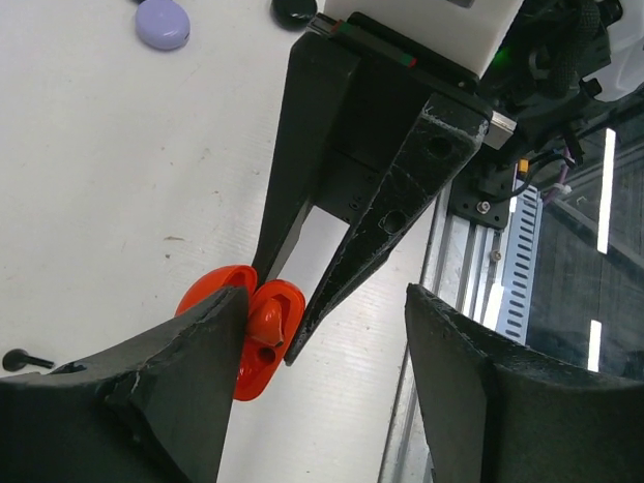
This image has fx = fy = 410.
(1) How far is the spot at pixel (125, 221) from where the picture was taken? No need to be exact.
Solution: 347 mm.
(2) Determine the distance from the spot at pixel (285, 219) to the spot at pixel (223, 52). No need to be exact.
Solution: The distance is about 322 mm.
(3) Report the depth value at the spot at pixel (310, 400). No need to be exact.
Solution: It's 350 mm away.
